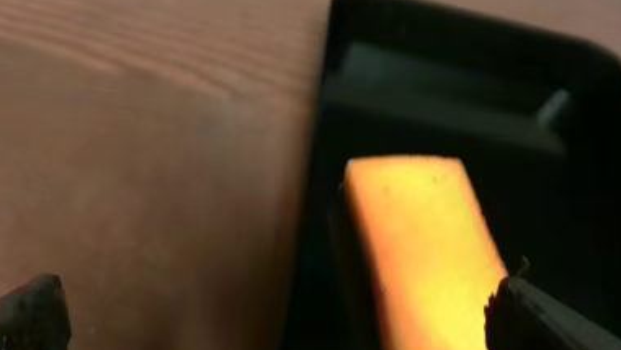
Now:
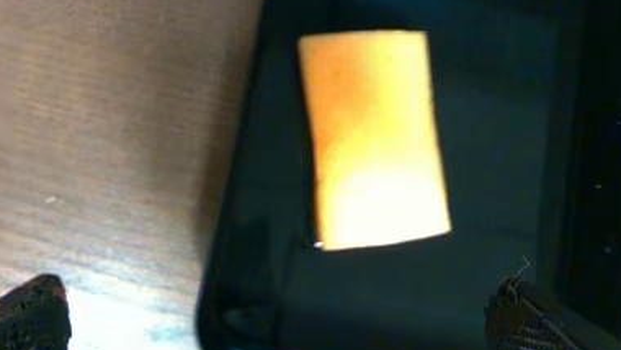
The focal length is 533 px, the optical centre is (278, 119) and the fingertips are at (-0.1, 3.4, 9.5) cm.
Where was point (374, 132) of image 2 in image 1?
[431, 244]
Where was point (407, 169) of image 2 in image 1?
[469, 279]
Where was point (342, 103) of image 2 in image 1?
[395, 217]
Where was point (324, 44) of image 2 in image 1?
[371, 165]
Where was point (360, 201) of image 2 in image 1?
[430, 310]
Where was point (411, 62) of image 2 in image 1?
[454, 180]
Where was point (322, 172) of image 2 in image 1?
[385, 283]
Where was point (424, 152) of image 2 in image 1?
[485, 263]
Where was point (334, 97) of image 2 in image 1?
[386, 211]
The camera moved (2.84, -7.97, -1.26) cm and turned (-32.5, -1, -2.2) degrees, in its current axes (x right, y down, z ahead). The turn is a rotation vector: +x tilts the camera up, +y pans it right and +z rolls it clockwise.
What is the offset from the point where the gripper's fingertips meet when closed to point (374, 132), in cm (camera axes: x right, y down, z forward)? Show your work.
In image 1: (431, 244)
Lens distortion: small
Corrected for the turn = (431, 244) rotated by (32.5, 1, 2.2) degrees = (447, -61)
Shift in y = -61 - 132 = -193 px
Pixels from centre = -61 - 119 = -180 px
Depth = (focal length * move down - pixels from centre * move ahead) / shift = (533 * (-7.97) - (-180) * (-1.26)) / (-193) = (-4248.01 - 226.8) / (-193) = -4474.81 / (-193) = 23.2 cm
Right of the camera = (x - centre x) * depth / focal length = (374 - 278) * 23.2 / 533 = 4.2 cm
Down from the camera = (y - centre y) * depth / focal length = (132 - 119) * 23.2 / 533 = 0.6 cm
From the fingertips = (right, down, depth) - fingertips = (4.2, 0.6, 23.2) - (-0.1, 3.4, 9.5) = (4.3, -2.8, 13.7) cm
Is that point where the fingertips would close? no
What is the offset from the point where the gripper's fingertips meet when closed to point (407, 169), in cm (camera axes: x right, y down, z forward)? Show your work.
In image 1: (469, 279)
Lens distortion: small
Corrected for the turn = (469, 279) rotated by (32.5, 1, 2.2) degrees = (478, -24)
Shift in y = -24 - 169 = -193 px
Pixels from centre = -24 - 119 = -143 px
Depth = (focal length * move down - pixels from centre * move ahead) / shift = (533 * (-7.97) - (-143) * (-1.26)) / (-193) = (-4248.01 - 180.18) / (-193) = -4428.19 / (-193) = 22.9 cm
Right of the camera = (x - centre x) * depth / focal length = (407 - 278) * 22.9 / 533 = 5.5 cm
Down from the camera = (y - centre y) * depth / focal length = (169 - 119) * 22.9 / 533 = 2.1 cm
From the fingertips = (right, down, depth) - fingertips = (5.5, 2.1, 22.9) - (-0.1, 3.4, 9.5) = (5.6, -1.3, 13.4) cm
Is that point where the fingertips would close? no
